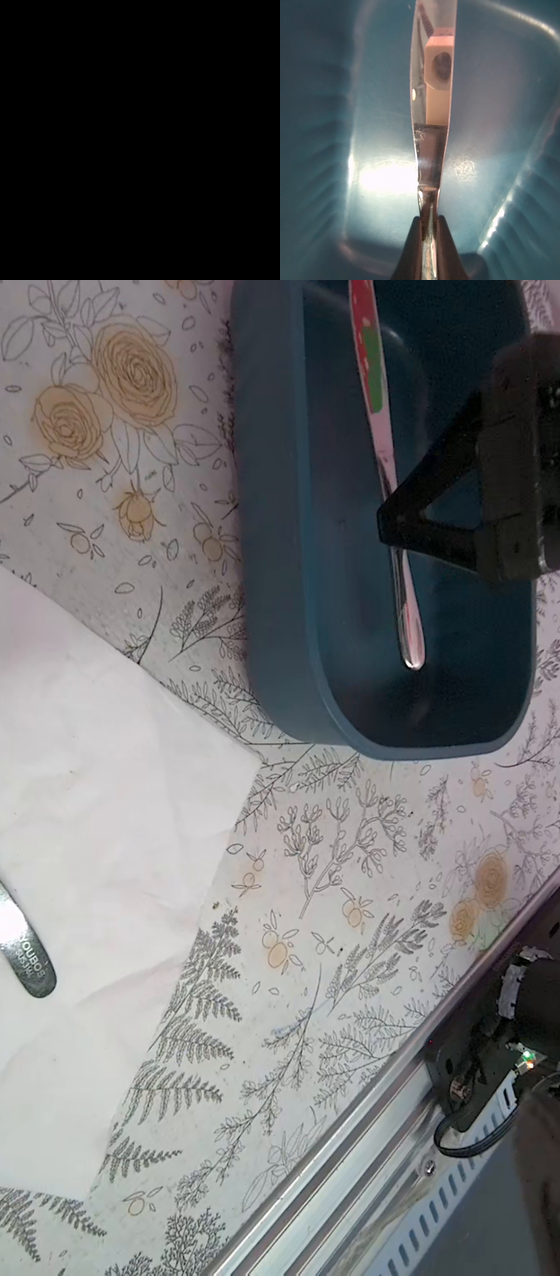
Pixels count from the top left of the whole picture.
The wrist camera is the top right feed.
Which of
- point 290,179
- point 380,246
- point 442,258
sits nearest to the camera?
point 442,258

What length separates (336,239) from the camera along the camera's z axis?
0.491 ft

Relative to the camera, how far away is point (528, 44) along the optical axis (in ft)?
0.303

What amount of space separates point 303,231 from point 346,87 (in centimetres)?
9.1

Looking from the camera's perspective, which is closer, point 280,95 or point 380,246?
point 280,95

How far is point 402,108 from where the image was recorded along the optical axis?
0.111 meters

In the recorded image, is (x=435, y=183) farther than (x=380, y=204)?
No

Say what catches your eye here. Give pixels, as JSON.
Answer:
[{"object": "shiny knife", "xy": [431, 97]}]

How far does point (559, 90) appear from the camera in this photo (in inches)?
3.91

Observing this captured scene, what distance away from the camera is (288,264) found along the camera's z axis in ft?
0.333

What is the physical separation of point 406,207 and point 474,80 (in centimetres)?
11.1

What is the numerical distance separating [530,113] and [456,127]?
0.053 meters

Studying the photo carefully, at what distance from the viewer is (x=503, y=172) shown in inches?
4.84

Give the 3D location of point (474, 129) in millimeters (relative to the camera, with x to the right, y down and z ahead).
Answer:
(40, -7, 113)

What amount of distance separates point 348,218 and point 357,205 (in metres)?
0.017

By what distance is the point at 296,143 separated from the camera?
3.34 inches

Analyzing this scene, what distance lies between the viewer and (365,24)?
95 mm

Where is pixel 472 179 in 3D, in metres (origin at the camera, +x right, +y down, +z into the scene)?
(0.043, 0.030, 0.127)
